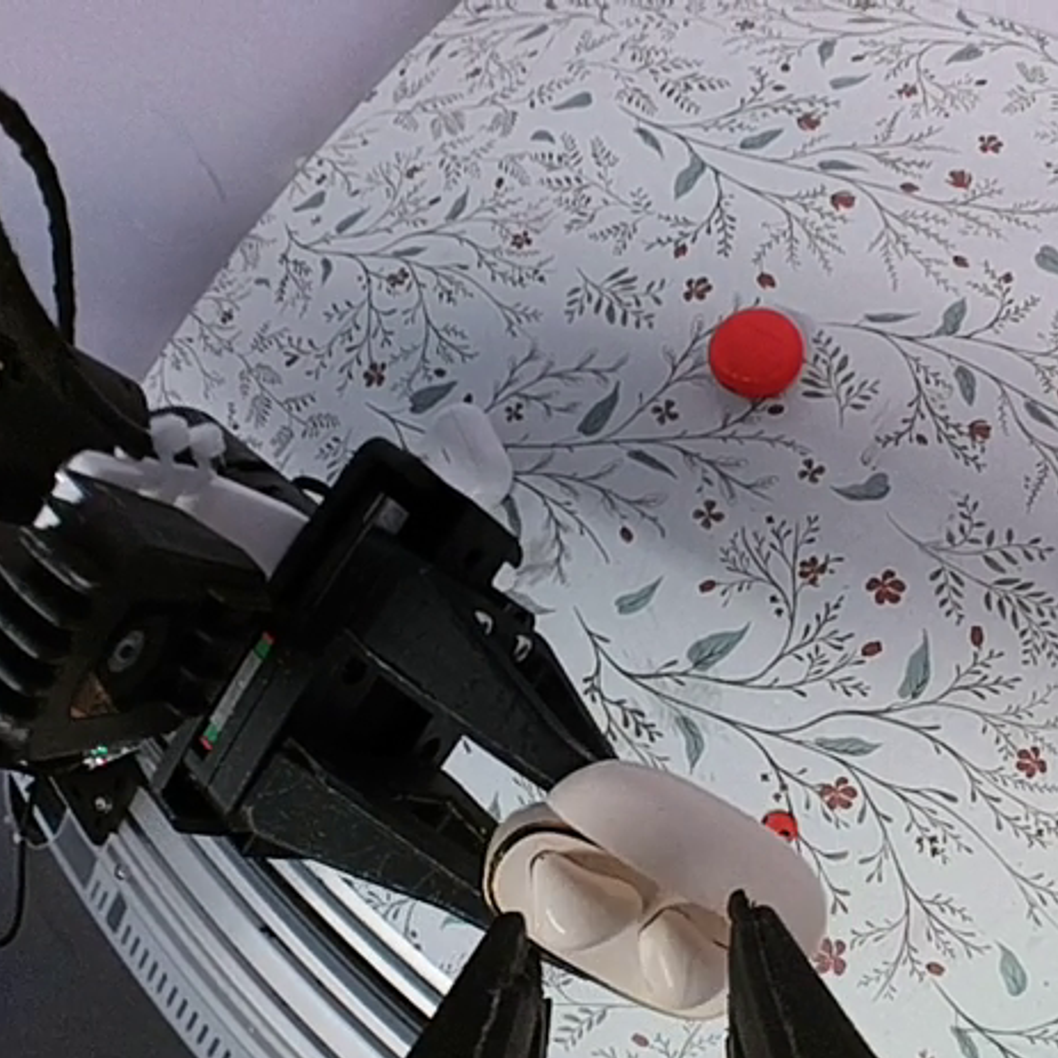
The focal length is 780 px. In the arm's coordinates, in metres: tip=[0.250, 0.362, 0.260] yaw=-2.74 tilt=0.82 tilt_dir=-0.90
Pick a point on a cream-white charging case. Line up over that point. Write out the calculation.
Cream-white charging case: at (622, 869)
Where the gripper would land: (676, 914)
Gap right in the picture ≈ -0.008 m
Gap up in the picture ≈ 0.009 m
Picture right, in the arm's axes = (cos(yaw), sin(yaw)) = (cos(-2.74), sin(-2.74)) = (-0.920, -0.391)
Picture up, in the arm's axes = (-sin(yaw), cos(yaw)) = (0.391, -0.920)
Move = gap right × picture right + gap up × picture up = -0.008 × (-0.920, -0.391) + 0.009 × (0.391, -0.920) = (0.011, -0.005) m
Target = tip + move = (0.250, 0.362) + (0.011, -0.005) = (0.261, 0.357) m
Distance to move = √(0.011² + (-0.005)²) = 0.012 m
Lined up to begin with (within 0.02 m)? 0.012 < 0.02, so yes
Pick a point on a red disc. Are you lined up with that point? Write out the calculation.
Red disc: at (759, 348)
Where the gripper would land: (676, 914)
Gap right in the picture ≈ 0.007 m
Gap up in the picture ≈ 0.236 m
Picture right, in the arm's axes = (cos(yaw), sin(yaw)) = (cos(-2.74), sin(-2.74)) = (-0.920, -0.391)
Picture up, in the arm's axes = (-sin(yaw), cos(yaw)) = (0.391, -0.920)
Move = gap right × picture right + gap up × picture up = 0.007 × (-0.920, -0.391) + 0.236 × (0.391, -0.920) = (0.086, -0.220) m
Target = tip + move = (0.250, 0.362) + (0.086, -0.220) = (0.336, 0.142) m
Distance to move = √(0.086² + (-0.220)²) = 0.236 m
Lined up (within 0.02 m)? 0.236 ≥ 0.02, so no
